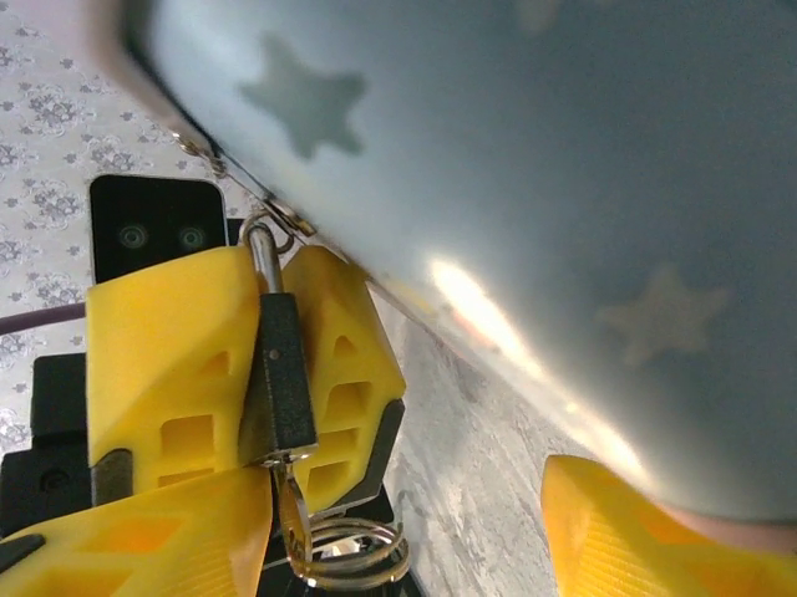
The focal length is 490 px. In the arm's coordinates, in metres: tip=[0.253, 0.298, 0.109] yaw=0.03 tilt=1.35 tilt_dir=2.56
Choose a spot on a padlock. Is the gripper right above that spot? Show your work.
Padlock: at (278, 434)
Going straight down, the gripper lands at: (405, 482)
Gap right in the picture ≈ 0.010 m, after correcting for the viewing angle (in raw pixels, the point is left of the landing spot)
Gap up in the picture ≈ 0.011 m
Picture right, in the arm's axes = (cos(yaw), sin(yaw)) = (cos(0.03), sin(0.03)) = (1.000, 0.030)
Picture up, in the arm's axes = (-sin(yaw), cos(yaw)) = (-0.030, 1.000)
Move = gap right × picture right + gap up × picture up = 0.010 × (1.000, 0.030) + 0.011 × (-0.030, 1.000) = (0.010, 0.011) m
New position = tip + move = (0.253, 0.298) + (0.010, 0.011) = (0.263, 0.309) m
Length of the move = √(0.010² + 0.011²) = 0.015 m
Lined up (within 0.02 m)? 0.015 < 0.02, so yes
